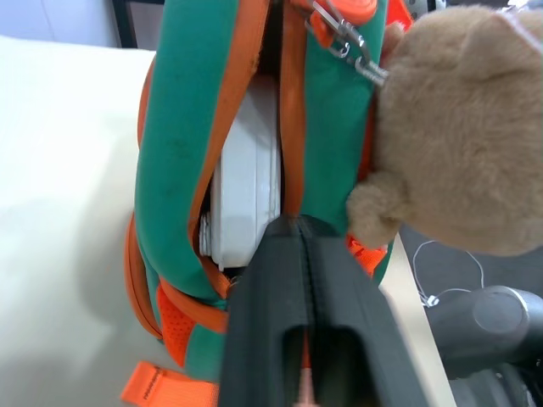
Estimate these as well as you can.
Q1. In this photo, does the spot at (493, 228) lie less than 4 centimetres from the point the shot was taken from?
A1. No.

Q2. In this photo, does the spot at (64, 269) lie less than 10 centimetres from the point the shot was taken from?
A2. No.

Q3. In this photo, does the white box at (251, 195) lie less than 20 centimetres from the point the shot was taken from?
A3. Yes.

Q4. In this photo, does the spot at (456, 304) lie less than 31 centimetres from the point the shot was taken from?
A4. No.

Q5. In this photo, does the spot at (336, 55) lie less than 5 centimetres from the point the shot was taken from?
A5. No.

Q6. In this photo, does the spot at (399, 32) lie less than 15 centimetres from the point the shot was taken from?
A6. Yes.

